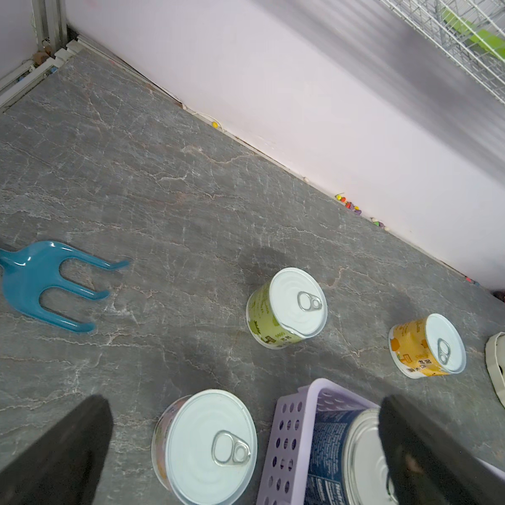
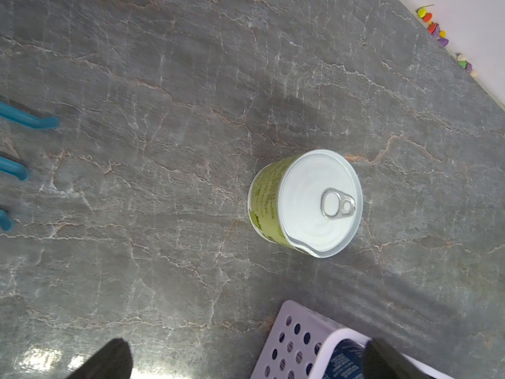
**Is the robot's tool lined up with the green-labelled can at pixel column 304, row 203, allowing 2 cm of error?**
no

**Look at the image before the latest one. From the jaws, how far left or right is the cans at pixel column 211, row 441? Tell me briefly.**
I'd say 2.2 cm to the left.

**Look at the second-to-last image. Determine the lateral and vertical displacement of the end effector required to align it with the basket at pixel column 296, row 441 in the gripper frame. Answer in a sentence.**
Move 4.6 cm to the right and 15.1 cm down to align with the basket at pixel column 296, row 441.

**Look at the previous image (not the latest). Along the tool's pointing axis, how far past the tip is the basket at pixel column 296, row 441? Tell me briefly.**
8.0 cm ahead.

